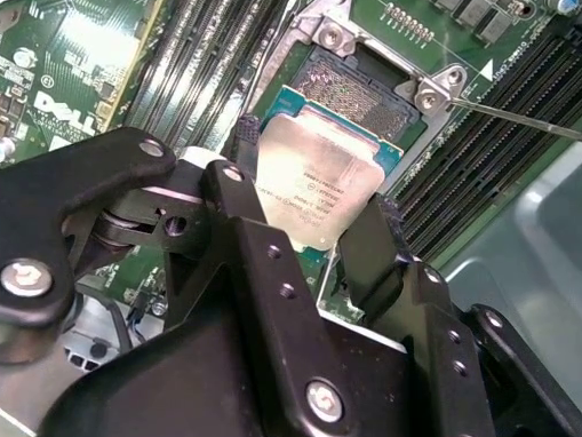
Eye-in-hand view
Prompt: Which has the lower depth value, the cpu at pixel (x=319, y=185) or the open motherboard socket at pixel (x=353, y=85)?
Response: the cpu

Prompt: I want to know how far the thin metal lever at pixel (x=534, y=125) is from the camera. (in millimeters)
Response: about 139 mm

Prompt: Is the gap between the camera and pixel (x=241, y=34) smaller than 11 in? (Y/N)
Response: Y

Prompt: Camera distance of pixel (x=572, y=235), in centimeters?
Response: about 18.2 cm

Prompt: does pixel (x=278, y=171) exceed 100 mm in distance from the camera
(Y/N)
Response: Y

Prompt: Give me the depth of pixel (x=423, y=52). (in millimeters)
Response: about 174 mm

